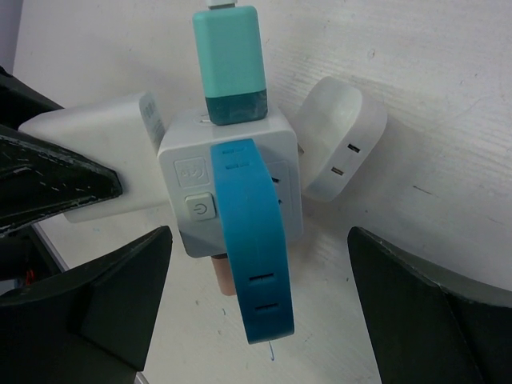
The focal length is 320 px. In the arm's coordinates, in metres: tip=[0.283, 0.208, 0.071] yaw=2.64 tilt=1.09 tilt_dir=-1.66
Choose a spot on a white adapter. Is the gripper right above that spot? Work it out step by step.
White adapter: at (118, 132)
Going straight down, the gripper lands at: (319, 231)
Error right in the picture ≈ -0.040 m
Error up in the picture ≈ 0.045 m
Picture right, in the arm's axes = (cos(yaw), sin(yaw)) = (cos(2.64), sin(2.64)) = (-0.877, 0.481)
Picture up, in the arm's axes = (-sin(yaw), cos(yaw)) = (-0.481, -0.877)
Move = error right · picture right + error up · picture up = -0.040 · (-0.877, 0.481) + 0.045 · (-0.481, -0.877) = (0.013, -0.059) m
Target = tip + move = (0.283, 0.208) + (0.013, -0.059) = (0.296, 0.149) m
Distance to move = √(0.013² + (-0.059)²) = 0.060 m
Lined up (within 0.02 m)? 0.060 ≥ 0.02, so no
